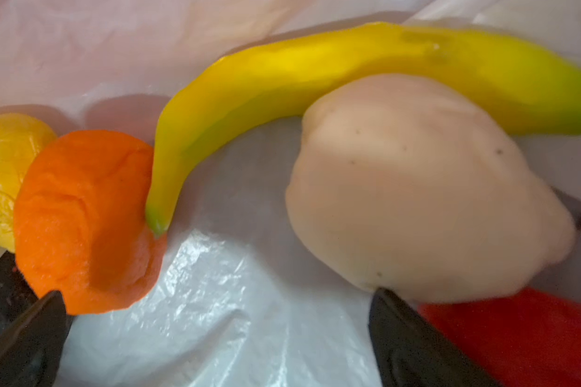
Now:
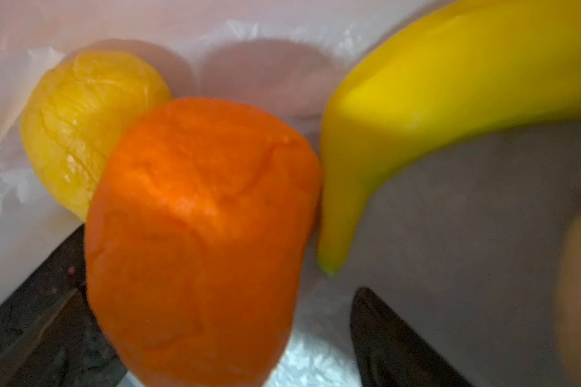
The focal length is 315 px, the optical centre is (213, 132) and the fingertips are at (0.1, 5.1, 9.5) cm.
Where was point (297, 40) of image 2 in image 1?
[150, 93]
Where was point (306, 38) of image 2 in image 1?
[156, 91]
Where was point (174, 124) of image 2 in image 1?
[68, 145]
